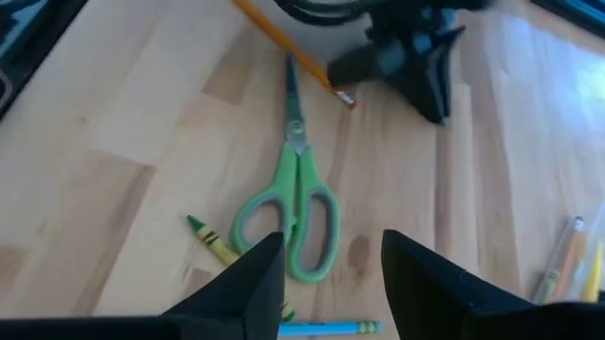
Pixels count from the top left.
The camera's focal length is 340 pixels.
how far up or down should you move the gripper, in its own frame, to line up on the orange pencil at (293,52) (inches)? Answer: 2.5 in up
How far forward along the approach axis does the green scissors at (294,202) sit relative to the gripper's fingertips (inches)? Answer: about 5.0 in
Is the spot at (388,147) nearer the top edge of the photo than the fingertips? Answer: yep
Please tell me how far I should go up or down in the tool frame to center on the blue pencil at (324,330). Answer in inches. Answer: 4.2 in down
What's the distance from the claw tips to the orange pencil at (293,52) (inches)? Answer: about 9.2 in
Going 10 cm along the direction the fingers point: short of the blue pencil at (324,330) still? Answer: nope
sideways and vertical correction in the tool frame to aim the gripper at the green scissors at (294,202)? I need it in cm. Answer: 1.6 cm left; 4.0 cm down
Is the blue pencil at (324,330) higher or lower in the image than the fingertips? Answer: lower
